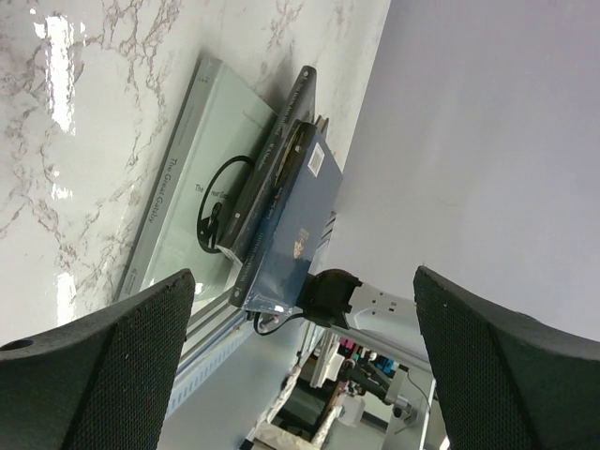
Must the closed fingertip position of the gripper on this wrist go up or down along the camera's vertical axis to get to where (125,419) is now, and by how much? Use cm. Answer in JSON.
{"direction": "down", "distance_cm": 3.0}

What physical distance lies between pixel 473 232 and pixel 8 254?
797 millimetres

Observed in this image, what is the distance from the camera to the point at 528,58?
67.4 cm

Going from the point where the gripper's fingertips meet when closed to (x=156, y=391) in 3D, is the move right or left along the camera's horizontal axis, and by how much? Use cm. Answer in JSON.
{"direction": "left", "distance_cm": 4.3}

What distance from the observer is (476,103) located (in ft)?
2.38

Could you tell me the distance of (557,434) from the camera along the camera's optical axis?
65 mm

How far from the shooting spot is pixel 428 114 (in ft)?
2.51

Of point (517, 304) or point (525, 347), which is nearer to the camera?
point (525, 347)

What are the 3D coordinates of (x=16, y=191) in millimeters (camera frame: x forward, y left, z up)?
(197, 157, 19)

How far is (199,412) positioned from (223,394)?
76mm

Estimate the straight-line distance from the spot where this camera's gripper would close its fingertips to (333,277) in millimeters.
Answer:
455

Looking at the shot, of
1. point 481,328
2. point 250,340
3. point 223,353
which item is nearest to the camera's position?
point 481,328

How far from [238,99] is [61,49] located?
0.479 ft

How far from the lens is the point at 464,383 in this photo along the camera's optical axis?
98mm

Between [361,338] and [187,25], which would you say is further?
[361,338]

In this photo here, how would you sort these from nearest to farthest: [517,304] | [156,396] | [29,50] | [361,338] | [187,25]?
[156,396], [29,50], [187,25], [517,304], [361,338]

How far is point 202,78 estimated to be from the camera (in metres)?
0.28

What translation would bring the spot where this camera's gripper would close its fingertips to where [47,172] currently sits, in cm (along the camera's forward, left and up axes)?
(5.9, 14.7, 4.9)

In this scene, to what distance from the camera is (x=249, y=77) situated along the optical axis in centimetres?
36.0

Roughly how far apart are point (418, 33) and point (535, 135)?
305mm

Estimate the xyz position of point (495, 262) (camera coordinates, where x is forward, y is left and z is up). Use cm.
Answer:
(79.7, -41.5, -8.0)

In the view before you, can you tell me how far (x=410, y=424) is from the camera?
1.05 meters

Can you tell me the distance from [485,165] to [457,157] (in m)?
0.06

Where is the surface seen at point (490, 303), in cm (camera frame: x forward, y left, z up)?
(10.1, -5.2, -2.1)

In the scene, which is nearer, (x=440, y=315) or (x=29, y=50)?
(x=440, y=315)

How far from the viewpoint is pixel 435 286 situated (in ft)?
0.39

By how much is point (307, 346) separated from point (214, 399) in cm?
62.5
